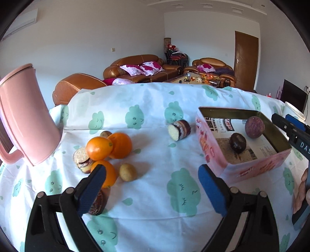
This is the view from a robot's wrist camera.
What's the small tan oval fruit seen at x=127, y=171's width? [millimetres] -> Around 24 mm across.
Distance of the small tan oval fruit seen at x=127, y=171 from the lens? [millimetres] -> About 147 mm.
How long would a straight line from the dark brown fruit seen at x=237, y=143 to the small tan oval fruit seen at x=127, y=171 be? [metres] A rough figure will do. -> 0.19 m or so.
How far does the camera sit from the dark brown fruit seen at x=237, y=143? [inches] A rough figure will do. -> Roughly 7 in.
